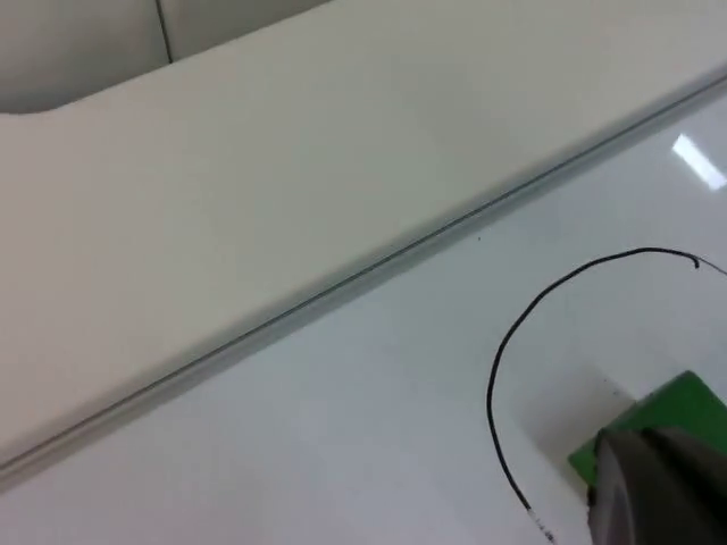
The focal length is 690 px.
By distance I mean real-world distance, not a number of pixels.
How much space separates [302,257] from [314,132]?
0.079 m

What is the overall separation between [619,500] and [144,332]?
0.269 m

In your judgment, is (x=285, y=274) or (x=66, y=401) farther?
(x=285, y=274)

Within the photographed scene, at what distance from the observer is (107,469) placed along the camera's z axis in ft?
0.996

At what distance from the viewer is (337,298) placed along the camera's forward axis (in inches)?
13.59

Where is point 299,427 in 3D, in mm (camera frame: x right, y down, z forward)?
(-32, 65, 317)

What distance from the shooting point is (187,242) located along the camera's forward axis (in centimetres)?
35.3

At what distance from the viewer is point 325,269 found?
1.155 ft

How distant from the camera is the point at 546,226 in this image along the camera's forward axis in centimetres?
37.2

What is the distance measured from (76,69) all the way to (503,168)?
0.873 ft

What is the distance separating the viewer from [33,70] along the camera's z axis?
1.383ft

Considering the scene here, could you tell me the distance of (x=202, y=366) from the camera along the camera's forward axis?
326 mm

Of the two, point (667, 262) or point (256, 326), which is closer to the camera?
point (256, 326)

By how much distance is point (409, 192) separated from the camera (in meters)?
0.377

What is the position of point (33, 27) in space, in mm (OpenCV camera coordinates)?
(-195, -150, 408)

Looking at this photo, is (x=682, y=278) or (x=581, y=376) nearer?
(x=581, y=376)

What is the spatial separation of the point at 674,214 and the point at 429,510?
209 millimetres

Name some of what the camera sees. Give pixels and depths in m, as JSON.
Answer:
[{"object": "green cube", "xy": [670, 411], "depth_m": 0.280}]
